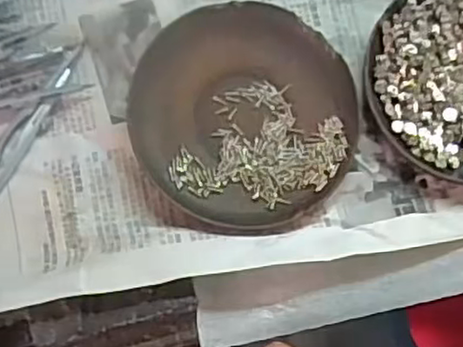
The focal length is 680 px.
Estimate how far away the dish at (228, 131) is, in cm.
35.3
